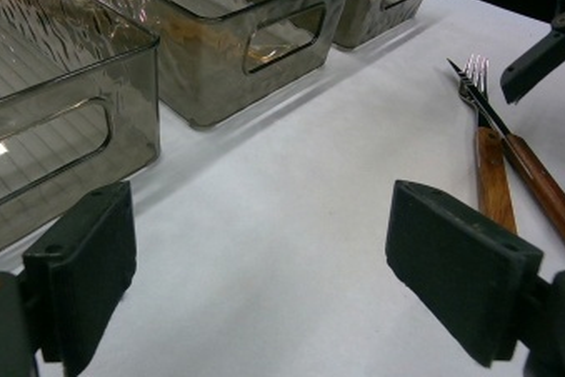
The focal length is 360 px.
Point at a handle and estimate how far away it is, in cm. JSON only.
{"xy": [494, 191], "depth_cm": 21.9}
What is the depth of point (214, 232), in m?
0.191
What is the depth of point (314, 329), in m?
0.162
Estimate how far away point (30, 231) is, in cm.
17.4
